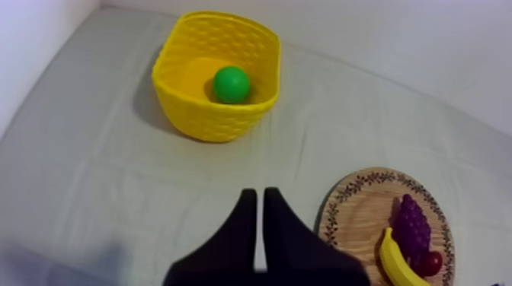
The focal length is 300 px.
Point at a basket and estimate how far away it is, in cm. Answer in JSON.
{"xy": [214, 125], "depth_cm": 45.3}
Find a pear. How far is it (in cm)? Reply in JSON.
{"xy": [231, 84], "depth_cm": 50.4}
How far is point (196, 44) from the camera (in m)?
0.545
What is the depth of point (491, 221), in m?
0.527
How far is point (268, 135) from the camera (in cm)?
55.0
